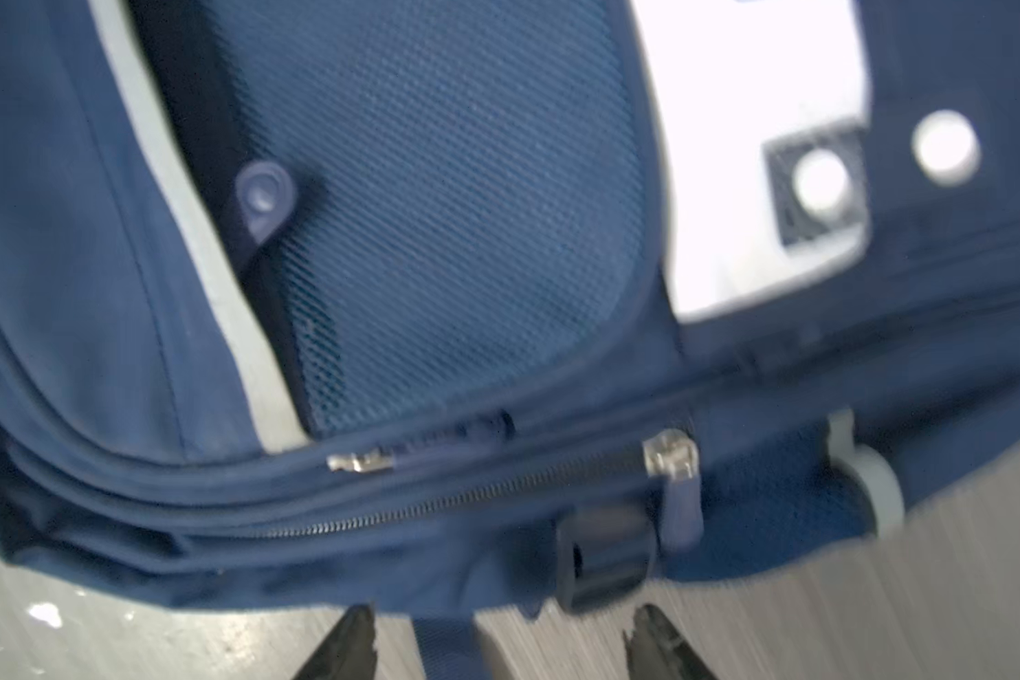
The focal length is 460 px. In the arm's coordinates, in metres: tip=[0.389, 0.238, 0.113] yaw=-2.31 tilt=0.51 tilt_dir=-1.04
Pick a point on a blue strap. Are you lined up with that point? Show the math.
Blue strap: at (460, 676)
Where the gripper would land: (495, 587)
Gap right in the image ≈ -0.003 m
Gap up in the image ≈ -0.069 m
Image right, in the arm's axes = (cos(yaw), sin(yaw)) = (cos(-2.31), sin(-2.31)) = (-0.674, -0.739)
Image up, in the arm's axes = (-sin(yaw), cos(yaw)) = (0.739, -0.674)
Move = gap right × image right + gap up × image up = -0.003 × (-0.674, -0.739) + (-0.069) × (0.739, -0.674) = (-0.049, 0.049) m
Goal = tip + move = (0.389, 0.238) + (-0.049, 0.049) = (0.340, 0.287) m
Distance to move = √((-0.049)² + 0.049²) = 0.069 m
Lined up (within 0.02 m)? 0.069 ≥ 0.02, so no
